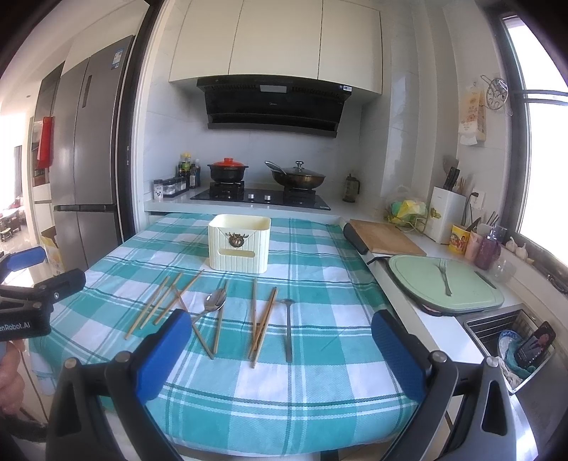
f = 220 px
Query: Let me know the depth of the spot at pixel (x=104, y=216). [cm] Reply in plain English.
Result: The spot at pixel (x=104, y=216) is at a depth of 95.7cm.
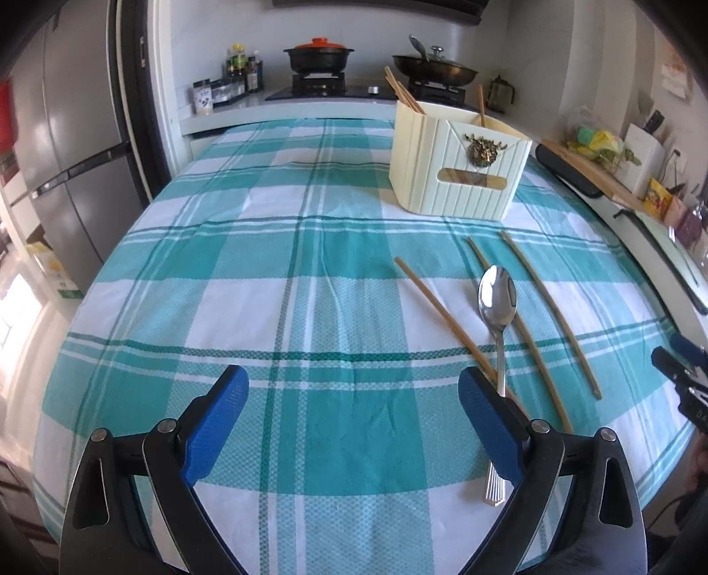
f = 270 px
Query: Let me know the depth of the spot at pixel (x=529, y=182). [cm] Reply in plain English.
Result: The spot at pixel (x=529, y=182) is at a depth of 44.8cm.
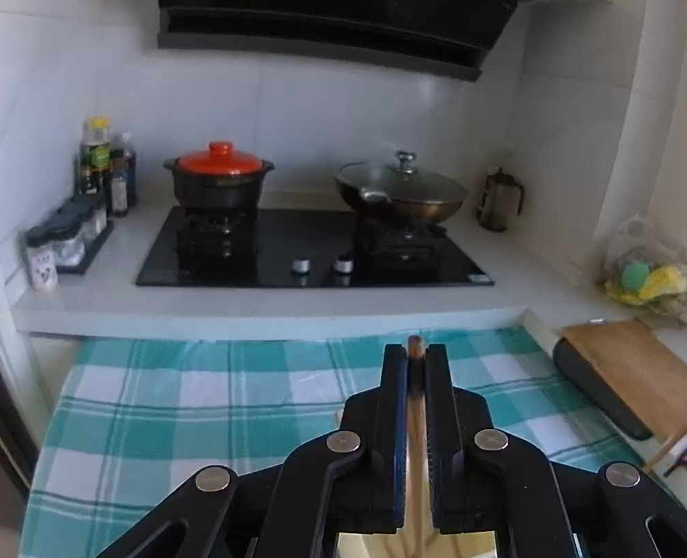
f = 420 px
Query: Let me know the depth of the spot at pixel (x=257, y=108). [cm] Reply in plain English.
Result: The spot at pixel (x=257, y=108) is at a depth of 107.7cm.
